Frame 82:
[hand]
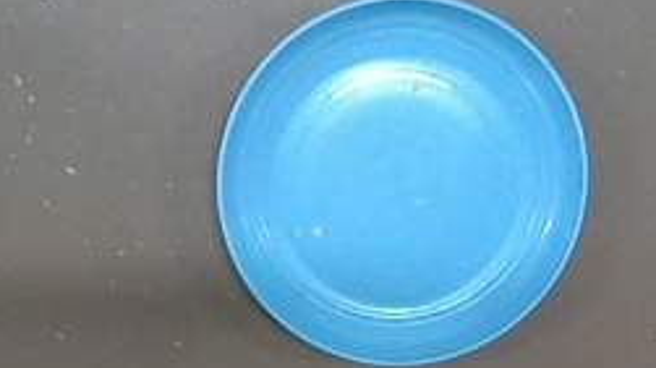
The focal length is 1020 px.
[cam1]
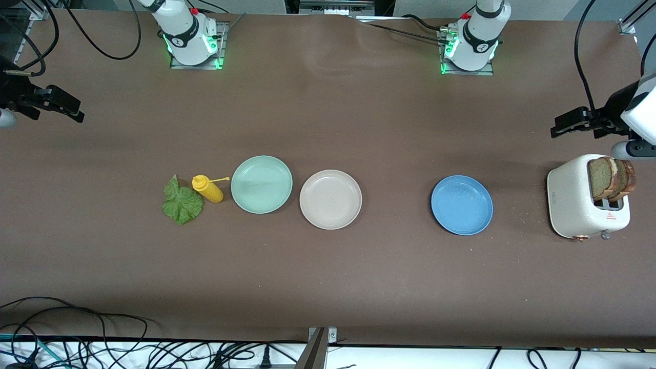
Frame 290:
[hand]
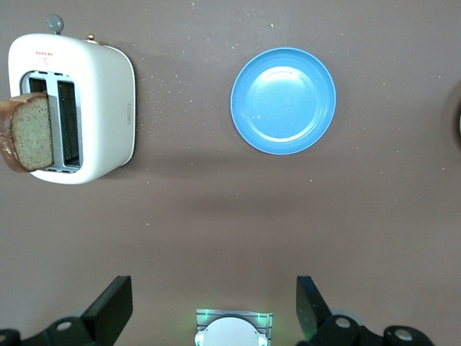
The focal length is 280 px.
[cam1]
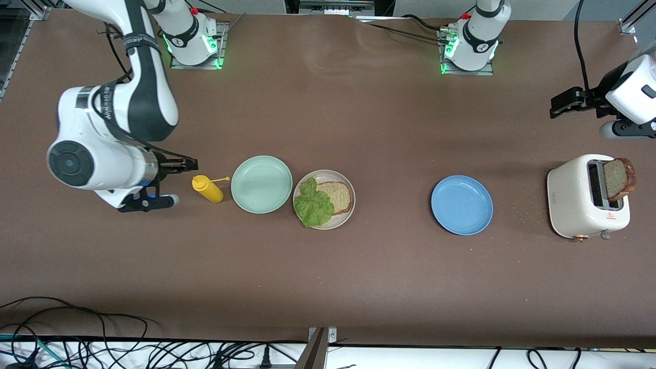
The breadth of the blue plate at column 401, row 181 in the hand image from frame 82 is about 199 mm.
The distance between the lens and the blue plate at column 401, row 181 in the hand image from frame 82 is 558 mm.
